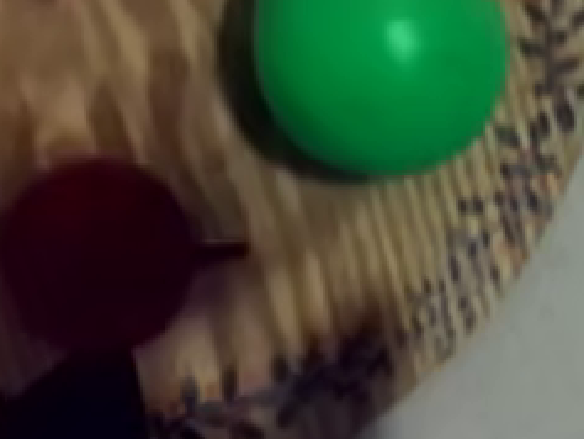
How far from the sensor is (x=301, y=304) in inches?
10.86

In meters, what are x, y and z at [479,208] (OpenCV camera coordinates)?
(0.056, -0.003, 0.283)

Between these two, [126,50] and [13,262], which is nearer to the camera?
[13,262]

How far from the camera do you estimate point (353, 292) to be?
27.8cm

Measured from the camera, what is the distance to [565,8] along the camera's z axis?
0.287 meters

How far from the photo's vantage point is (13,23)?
269 millimetres

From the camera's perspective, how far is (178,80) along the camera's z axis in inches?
10.88

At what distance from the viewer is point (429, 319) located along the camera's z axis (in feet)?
0.916

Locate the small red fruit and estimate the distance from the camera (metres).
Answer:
(99, 252), 0.234 metres

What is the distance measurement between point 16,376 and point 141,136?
0.255ft

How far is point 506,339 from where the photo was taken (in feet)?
0.969

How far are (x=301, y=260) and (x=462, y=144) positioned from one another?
0.201 feet

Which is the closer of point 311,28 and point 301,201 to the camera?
point 311,28

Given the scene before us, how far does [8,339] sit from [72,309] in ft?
0.128

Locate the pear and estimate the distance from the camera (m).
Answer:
[363, 35], 0.226 m

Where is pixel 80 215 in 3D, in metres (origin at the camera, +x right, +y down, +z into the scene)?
(-0.053, -0.001, 0.233)

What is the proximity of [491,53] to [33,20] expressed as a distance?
5.24 inches

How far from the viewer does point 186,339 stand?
0.271 metres

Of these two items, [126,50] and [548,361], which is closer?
[126,50]
